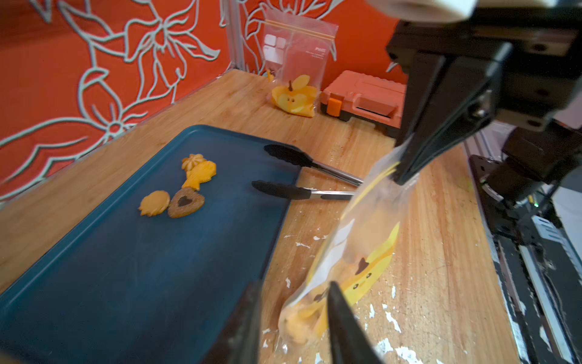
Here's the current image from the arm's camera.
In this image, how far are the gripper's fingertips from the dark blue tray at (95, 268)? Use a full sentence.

The gap from the gripper tips to the dark blue tray at (95, 268) is around 11.9 inches.

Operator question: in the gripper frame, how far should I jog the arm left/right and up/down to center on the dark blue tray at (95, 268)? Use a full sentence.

To center the dark blue tray at (95, 268) on the tool axis, the gripper moves 9.9 inches left and 4.9 inches down.

